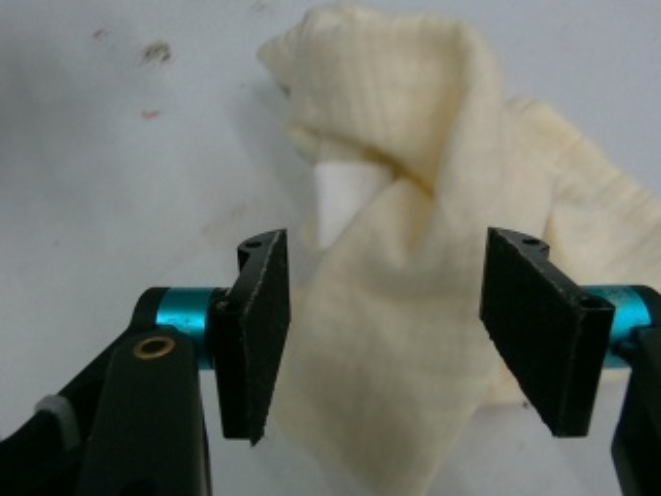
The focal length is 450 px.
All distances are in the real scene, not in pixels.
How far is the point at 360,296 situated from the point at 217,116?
0.141 meters

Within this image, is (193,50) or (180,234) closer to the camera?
(180,234)

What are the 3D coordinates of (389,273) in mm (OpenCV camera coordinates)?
(22, 10, 166)

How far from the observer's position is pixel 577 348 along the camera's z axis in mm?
67

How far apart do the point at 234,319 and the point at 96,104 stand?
0.817 ft

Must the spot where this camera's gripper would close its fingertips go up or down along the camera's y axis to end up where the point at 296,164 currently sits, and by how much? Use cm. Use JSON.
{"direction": "up", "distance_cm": 4.7}

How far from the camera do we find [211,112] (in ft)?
0.813

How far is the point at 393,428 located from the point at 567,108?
0.576 ft

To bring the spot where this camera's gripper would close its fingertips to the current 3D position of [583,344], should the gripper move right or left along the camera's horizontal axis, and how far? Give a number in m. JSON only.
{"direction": "right", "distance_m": 0.027}

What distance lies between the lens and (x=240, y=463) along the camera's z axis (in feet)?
0.510

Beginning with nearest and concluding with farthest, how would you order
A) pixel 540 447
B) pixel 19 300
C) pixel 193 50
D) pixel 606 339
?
pixel 606 339 < pixel 540 447 < pixel 19 300 < pixel 193 50

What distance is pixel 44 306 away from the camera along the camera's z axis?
0.198m

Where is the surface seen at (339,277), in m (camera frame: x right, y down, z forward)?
(0.004, 0.011, 0.169)

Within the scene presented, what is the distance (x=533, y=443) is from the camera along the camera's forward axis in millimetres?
147

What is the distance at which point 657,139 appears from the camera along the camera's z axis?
8.00 inches

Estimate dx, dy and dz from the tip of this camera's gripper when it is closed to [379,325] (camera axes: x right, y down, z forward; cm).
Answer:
(0.6, 2.1, 4.9)

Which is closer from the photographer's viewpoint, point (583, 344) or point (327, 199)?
point (583, 344)

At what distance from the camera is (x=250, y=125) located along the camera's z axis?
23.9 centimetres

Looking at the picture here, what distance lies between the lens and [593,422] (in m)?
0.148

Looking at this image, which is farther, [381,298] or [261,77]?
[261,77]

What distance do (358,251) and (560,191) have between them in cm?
9.7

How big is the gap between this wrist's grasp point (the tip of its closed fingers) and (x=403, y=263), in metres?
0.056

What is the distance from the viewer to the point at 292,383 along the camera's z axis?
16.5 cm

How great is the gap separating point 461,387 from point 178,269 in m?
0.127

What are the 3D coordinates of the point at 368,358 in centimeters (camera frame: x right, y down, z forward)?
(1.4, 3.9, 15.9)

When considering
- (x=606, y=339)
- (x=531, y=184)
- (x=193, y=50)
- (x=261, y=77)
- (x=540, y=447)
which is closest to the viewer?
(x=606, y=339)

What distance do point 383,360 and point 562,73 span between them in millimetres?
183
